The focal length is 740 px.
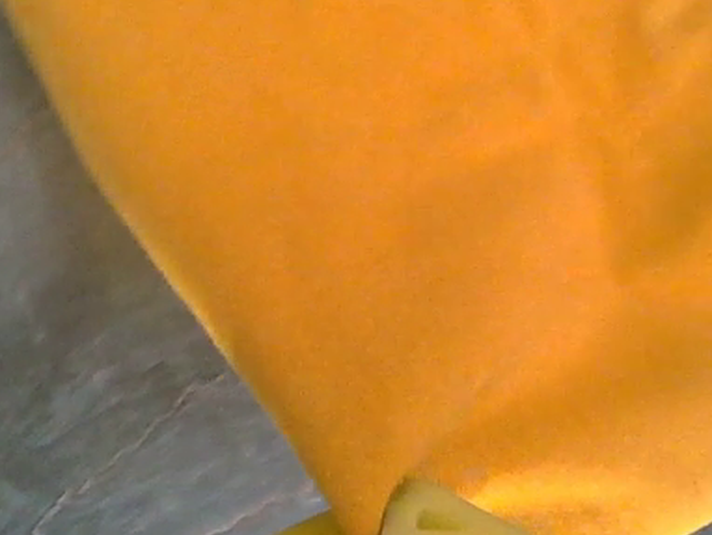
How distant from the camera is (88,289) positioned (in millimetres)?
180

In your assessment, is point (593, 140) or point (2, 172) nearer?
point (2, 172)

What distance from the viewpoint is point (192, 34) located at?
0.193m

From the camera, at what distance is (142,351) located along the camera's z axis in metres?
0.185

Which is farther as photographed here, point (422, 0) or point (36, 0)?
point (422, 0)

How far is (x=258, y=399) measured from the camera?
19.8 centimetres

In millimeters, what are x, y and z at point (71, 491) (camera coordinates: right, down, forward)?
(-68, 54, 176)

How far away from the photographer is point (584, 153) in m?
0.247

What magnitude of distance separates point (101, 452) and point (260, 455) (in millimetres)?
40

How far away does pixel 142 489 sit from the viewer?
183mm

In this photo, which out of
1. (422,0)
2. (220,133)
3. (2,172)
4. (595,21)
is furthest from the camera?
(595,21)

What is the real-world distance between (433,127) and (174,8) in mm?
82

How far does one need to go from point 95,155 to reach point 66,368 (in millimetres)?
53

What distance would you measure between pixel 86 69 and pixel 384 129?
3.30 inches

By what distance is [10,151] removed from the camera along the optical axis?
0.175 metres

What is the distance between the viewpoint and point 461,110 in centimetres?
22.6

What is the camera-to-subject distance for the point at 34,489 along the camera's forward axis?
173 millimetres

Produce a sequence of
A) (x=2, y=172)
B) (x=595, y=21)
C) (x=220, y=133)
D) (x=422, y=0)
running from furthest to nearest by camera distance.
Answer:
(x=595, y=21), (x=422, y=0), (x=220, y=133), (x=2, y=172)

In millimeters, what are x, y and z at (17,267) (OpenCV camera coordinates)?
(-80, 0, 174)

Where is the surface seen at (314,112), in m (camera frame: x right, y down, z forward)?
(-0.012, -0.044, 0.208)

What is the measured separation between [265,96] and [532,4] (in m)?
0.097

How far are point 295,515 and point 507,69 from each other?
149 mm
